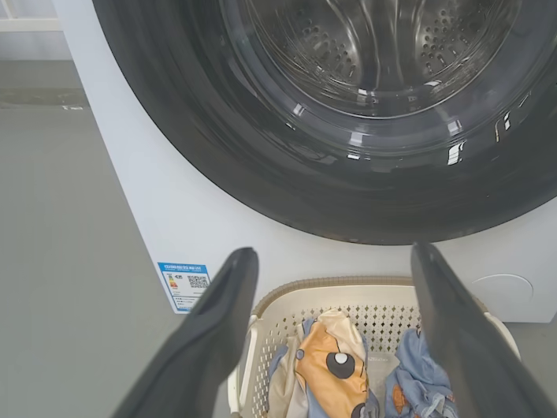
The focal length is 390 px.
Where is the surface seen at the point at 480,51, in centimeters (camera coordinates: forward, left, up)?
(34.6, -19.6, 15.4)

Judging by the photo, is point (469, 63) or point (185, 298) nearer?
point (469, 63)

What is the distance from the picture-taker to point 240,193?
16.54 inches

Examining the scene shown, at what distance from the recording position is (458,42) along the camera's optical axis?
1.149 ft

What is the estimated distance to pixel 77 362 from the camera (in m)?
0.615

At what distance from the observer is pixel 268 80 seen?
0.385m

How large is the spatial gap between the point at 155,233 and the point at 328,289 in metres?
0.233

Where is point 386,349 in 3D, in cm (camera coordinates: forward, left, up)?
(55.5, -15.5, -20.4)

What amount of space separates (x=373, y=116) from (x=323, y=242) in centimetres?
17.2

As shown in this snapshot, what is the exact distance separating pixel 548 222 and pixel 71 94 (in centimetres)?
132.5

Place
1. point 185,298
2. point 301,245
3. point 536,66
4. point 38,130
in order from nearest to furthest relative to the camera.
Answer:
point 536,66 → point 301,245 → point 185,298 → point 38,130

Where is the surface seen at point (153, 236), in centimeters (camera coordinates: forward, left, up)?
(53.6, 15.8, -3.5)

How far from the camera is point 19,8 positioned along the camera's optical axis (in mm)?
1174

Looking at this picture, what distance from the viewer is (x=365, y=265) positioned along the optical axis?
1.666ft

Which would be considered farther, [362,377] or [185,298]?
[185,298]

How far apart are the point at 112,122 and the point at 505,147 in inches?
15.57

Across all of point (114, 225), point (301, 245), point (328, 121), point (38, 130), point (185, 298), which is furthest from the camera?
point (38, 130)

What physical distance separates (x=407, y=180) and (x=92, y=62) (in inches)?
12.77

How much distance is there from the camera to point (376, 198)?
0.398 m

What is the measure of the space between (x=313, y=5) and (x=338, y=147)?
0.142 m

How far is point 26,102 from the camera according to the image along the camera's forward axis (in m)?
1.298

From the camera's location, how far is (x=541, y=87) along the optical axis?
306 mm

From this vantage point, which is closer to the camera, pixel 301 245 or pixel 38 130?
pixel 301 245
